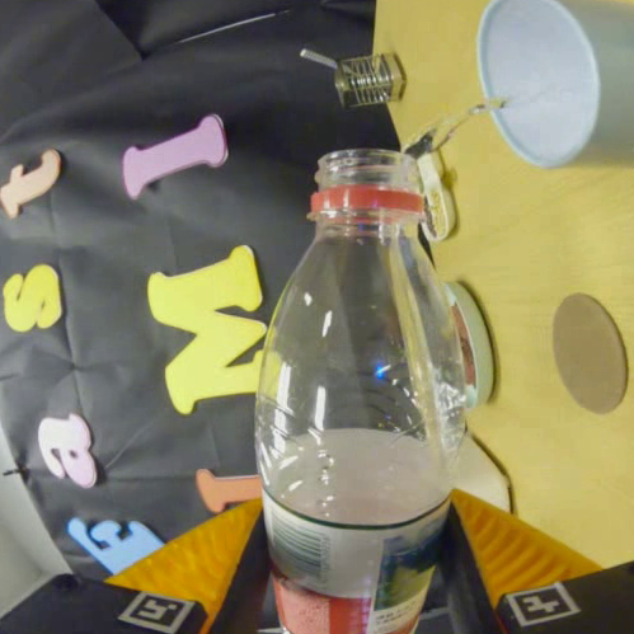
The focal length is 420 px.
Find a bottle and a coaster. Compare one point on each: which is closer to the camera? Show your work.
Bottle: pixel (356, 404), depth ~ 9.8 cm
Coaster: pixel (588, 351), depth ~ 34.4 cm
Compare the depths: 9.8 < 34.4
Closer: bottle
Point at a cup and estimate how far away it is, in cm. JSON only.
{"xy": [629, 74], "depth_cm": 8.1}
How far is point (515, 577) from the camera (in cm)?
8.0
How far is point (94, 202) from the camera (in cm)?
92.6
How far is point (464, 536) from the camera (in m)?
0.104
